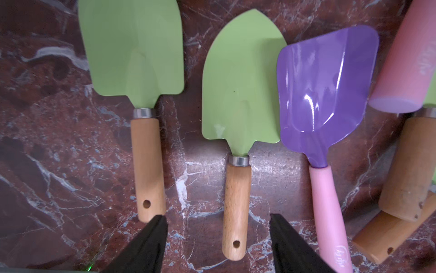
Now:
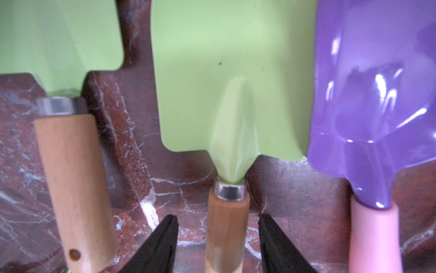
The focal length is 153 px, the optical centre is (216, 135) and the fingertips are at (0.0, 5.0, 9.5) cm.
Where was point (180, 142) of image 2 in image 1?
[212, 134]
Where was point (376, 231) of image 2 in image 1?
[321, 181]
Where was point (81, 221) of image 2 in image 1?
[153, 181]
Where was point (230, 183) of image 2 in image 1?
[240, 156]
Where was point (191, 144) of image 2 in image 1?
[217, 135]
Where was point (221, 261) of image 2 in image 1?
[236, 206]
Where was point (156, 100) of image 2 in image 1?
[200, 109]
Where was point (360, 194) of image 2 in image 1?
[311, 161]
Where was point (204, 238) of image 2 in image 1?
[219, 208]
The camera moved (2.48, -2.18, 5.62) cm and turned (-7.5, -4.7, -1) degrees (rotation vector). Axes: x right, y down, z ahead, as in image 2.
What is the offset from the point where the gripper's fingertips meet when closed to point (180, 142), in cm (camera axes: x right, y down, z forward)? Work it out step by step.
Match in image 1: (212, 134)
Lens distortion: small
Without the rotation = (212, 134) rotated by (7.5, 4.7, 1) degrees = (225, 114)
Parallax in x = 225 - 180 = 45 px
Pixels from centre = 225 - 216 = 9 px
Depth = (focal length * move right - pixels from centre * move ahead) / parallax = (153 * 2.48 - 9 * 5.62) / 45 = (379.44 - 50.58) / 45 = 328.86 / 45 = 7.3 cm
Right of the camera = (x - centre x) * depth / focal length = (180 - 216) * 7.3 / 153 = -1.7 cm
Down from the camera = (y - centre y) * depth / focal length = (142 - 135) * 7.3 / 153 = 0.3 cm
From the fingertips = (right, down, depth) - fingertips = (-1.7, 0.3, 7.3) - (0.0, 5.0, 9.5) = (-1.7, -4.7, -2.2) cm
Would the fingertips close on that exact spot? no
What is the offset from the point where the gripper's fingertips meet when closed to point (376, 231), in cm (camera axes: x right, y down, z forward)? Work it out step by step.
Match in image 1: (321, 181)
Lens distortion: small
Without the rotation = (321, 181) rotated by (7.5, 4.7, 1) degrees = (336, 164)
Parallax in y = 164 - 231 = -67 px
Pixels from centre = 164 - 135 = 29 px
Depth = (focal length * move down - pixels from centre * move ahead) / parallax = (153 * (-2.18) - 29 * 5.62) / (-67) = (-333.54 - 162.98) / (-67) = -496.52 / (-67) = 7.4 cm
Right of the camera ~ 7.8 cm
Down from the camera ~ 4.4 cm
From the fingertips = (right, down, depth) - fingertips = (7.8, 4.4, 7.4) - (0.0, 5.0, 9.5) = (7.8, -0.6, -2.1) cm
Would the fingertips close on that exact spot? no
